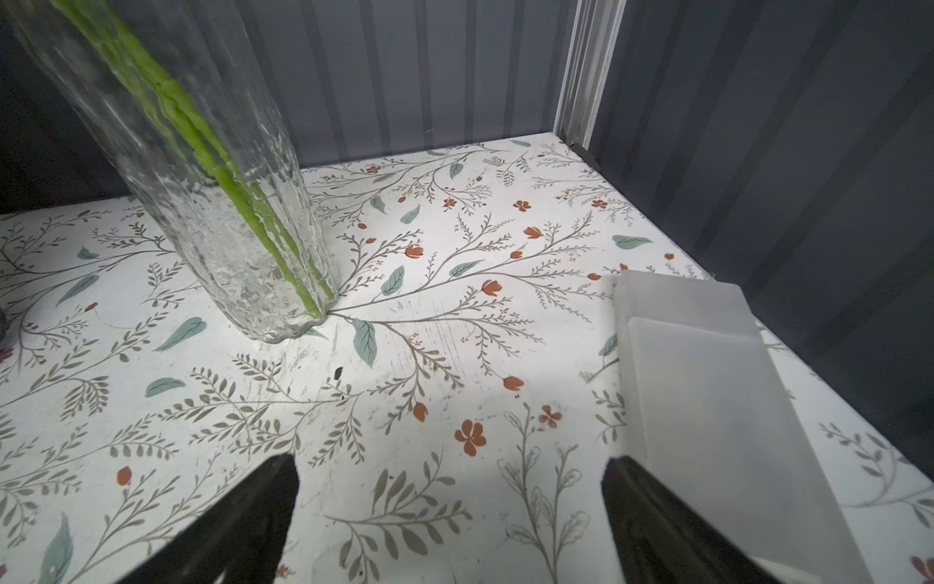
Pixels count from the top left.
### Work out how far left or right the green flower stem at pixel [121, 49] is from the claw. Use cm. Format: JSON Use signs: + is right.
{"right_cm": -11.6}

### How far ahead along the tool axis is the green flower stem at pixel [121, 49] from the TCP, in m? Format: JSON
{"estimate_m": 0.072}

